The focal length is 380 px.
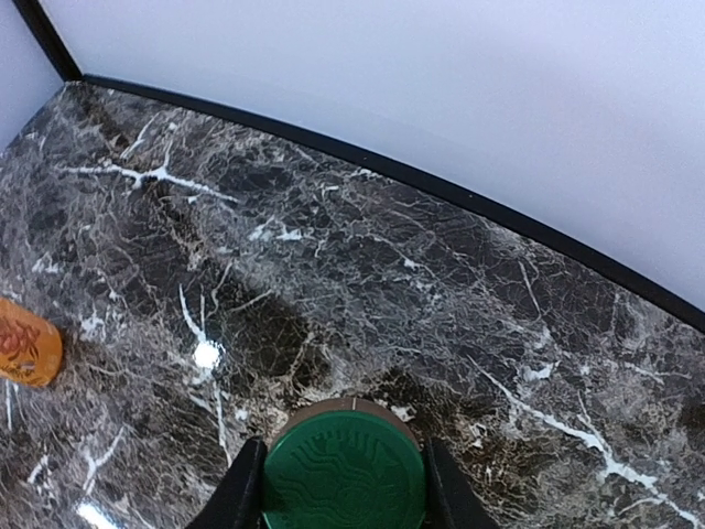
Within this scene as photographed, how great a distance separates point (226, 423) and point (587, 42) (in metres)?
0.334

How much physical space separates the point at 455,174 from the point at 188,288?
0.242 m

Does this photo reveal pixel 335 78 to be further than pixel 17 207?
No

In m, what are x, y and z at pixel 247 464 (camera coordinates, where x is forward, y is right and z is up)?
(0.077, -0.022, -0.046)

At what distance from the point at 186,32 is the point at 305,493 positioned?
0.401m

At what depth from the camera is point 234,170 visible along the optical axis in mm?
332

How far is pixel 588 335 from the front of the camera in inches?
9.72

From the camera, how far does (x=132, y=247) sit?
0.304m

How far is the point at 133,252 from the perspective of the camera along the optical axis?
0.988 feet

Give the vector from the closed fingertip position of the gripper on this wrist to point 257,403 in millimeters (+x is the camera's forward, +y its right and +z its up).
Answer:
(150, -59, -43)

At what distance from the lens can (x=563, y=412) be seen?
0.737 ft

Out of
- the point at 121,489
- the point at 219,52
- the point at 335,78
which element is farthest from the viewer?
the point at 219,52

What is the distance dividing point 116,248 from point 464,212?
30.9cm

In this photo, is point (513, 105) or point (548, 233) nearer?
point (513, 105)

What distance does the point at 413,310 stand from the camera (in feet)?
0.872

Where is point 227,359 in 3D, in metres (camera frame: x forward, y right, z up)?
(0.258, -0.083, -0.068)

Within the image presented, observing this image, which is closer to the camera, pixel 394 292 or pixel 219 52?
pixel 394 292

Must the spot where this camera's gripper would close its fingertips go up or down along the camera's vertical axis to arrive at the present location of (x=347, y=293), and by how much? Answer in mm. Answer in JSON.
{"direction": "up", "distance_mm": 31}

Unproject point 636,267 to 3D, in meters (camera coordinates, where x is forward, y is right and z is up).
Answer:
(0.267, 0.263, -0.002)

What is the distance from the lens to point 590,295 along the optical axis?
26.0cm

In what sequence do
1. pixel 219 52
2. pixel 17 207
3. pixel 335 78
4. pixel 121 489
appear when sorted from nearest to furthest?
pixel 121 489, pixel 335 78, pixel 219 52, pixel 17 207

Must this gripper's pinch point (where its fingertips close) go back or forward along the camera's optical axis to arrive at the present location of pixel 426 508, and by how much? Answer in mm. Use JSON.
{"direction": "back", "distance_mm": 17}

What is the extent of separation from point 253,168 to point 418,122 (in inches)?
5.93

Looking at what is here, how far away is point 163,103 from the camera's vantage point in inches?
15.40

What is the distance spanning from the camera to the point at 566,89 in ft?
0.631

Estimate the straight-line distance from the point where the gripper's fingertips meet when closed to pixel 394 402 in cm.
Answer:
15.5

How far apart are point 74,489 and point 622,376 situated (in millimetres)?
445
